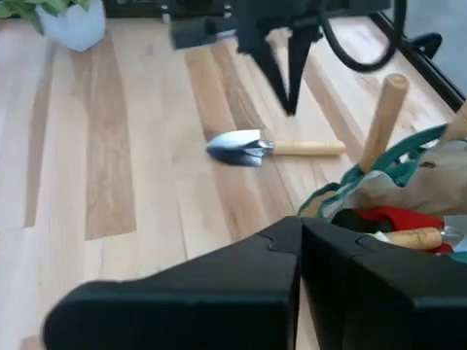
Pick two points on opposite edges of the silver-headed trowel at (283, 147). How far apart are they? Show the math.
True size ≈ 17.7 cm
Endpoints: (206, 147), (344, 147)
Size in the image = 344 − 206 = 138 px
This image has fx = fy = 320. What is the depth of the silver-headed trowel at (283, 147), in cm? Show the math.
Distance from the camera = focal length × true size ÷ size in the image = 320 × 17.7 ÷ 138 = 41.0 cm
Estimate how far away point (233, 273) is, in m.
0.05
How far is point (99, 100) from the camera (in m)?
0.41
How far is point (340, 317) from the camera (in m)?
0.07
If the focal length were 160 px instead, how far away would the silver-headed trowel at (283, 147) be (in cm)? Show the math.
Distance from the camera = focal length × true size ÷ size in the image = 160 × 17.7 ÷ 138 = 20.5 cm
